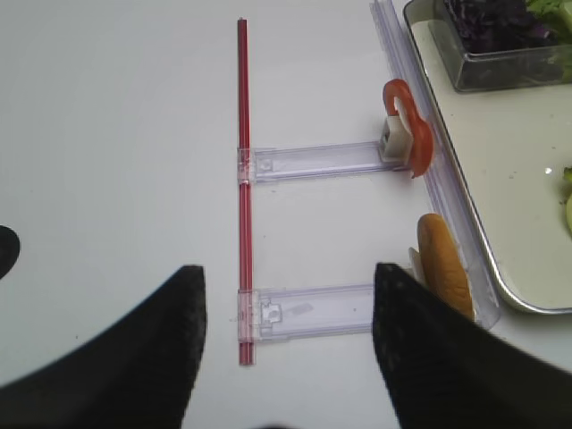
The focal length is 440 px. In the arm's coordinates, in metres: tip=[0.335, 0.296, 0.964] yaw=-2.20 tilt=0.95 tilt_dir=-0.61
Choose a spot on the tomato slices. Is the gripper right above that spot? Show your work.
Tomato slices: pixel (422, 150)
Spot straight below the gripper: (293, 405)
Offset right in the image ~ 0.106 m
Offset up in the image ~ 0.175 m
Image right, in the arm's axes = (cos(yaw), sin(yaw)) = (cos(-2.20), sin(-2.20)) = (-0.589, -0.808)
Image up, in the arm's axes = (-sin(yaw), cos(yaw)) = (0.808, -0.589)
Move = offset right * image right + offset up * image up = 0.106 * (-0.589, -0.808) + 0.175 * (0.808, -0.589) = (0.079, -0.189) m
New position = tip + move = (0.335, 0.296) + (0.079, -0.189) = (0.414, 0.107) m
Distance to move = sqrt(0.079**2 + (-0.189)**2) = 0.205 m
Lined up (within 0.02 m)? 0.205 >= 0.02, so no
